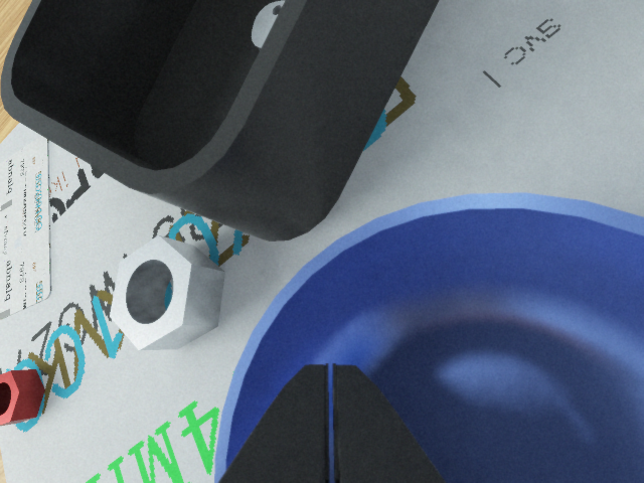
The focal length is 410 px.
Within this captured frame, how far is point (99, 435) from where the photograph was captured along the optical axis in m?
0.152

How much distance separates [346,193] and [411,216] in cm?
4.7

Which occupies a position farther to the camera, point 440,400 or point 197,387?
point 197,387

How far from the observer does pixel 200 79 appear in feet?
0.540

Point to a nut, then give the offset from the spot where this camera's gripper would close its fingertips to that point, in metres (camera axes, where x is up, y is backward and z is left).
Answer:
[150,291], offset (0.010, -0.060, 0.062)

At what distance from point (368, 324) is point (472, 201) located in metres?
0.042

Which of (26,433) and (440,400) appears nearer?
(440,400)

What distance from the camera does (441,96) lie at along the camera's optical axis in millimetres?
123

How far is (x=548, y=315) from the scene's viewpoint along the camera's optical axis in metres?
0.092

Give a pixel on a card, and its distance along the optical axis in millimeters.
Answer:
(25, 228), 198 millimeters

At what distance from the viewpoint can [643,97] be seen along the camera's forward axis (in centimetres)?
10.1

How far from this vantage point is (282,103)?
3.63 inches

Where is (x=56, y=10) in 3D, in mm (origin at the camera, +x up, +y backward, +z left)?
(77, -139, 89)

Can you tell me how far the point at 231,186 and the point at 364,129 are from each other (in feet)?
0.164

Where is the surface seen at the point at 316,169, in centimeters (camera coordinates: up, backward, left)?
(2.0, -11.4, 0.2)

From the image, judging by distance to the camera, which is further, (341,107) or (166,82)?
(166,82)

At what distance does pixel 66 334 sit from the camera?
0.171 m

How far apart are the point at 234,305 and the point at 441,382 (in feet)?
0.230

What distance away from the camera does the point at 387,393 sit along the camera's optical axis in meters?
0.108
